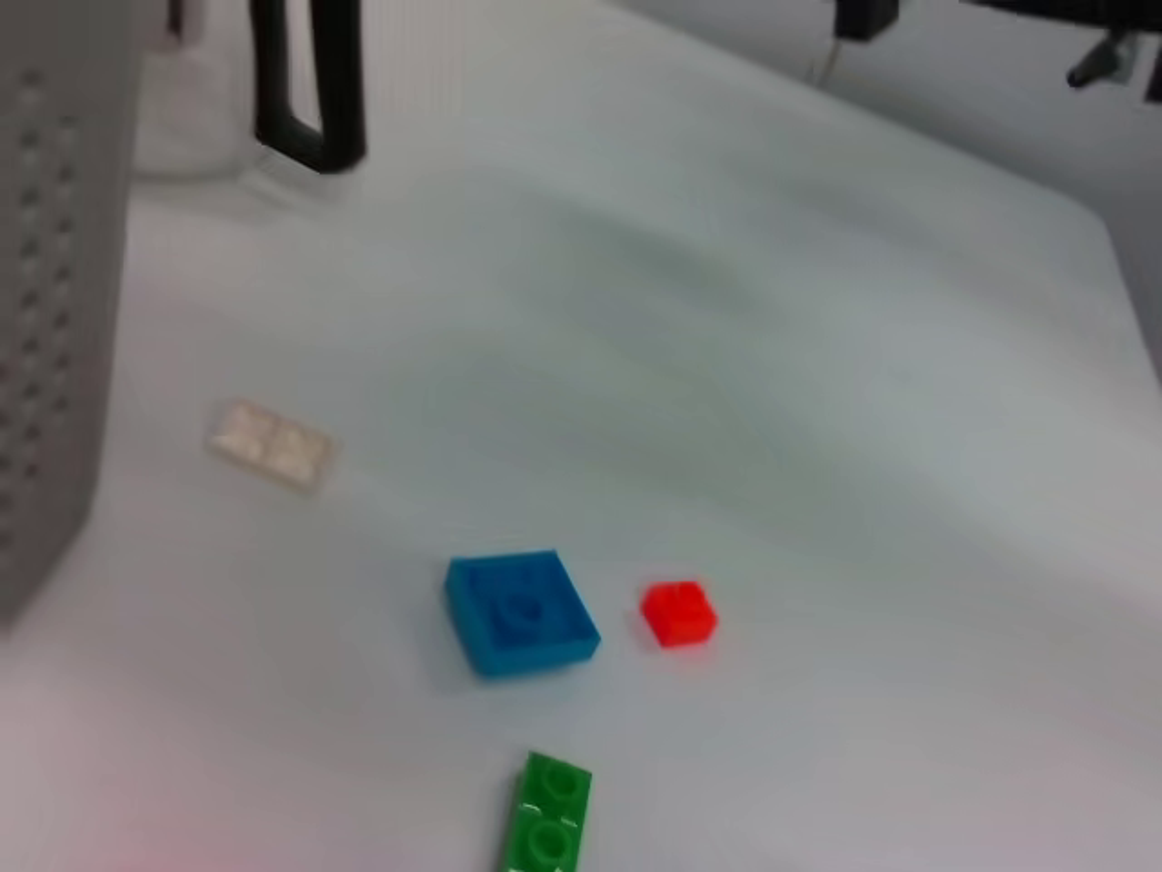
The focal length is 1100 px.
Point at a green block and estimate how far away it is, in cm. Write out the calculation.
Location: (547, 825)
Edge pixels: (514, 811), (582, 823)
Span in the image = √((582 − 514)² + (823 − 811)²) = 69 px
Physical span ≈ 1.5 cm
Distance = focal length × physical span / span in the image = 1100 × 1.5 / 69 = 23.9 cm
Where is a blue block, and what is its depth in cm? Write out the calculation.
Location: (521, 622)
Edge pixels: (453, 622), (580, 599)
Span in the image = √((580 − 453)² + (622 − 599)²) = 129 px
Physical span ≈ 3.4 cm
Distance = focal length × physical span / span in the image = 1100 × 3.4 / 129 = 29.0 cm
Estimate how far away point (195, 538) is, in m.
0.28
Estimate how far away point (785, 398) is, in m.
0.42
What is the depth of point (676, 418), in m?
0.39
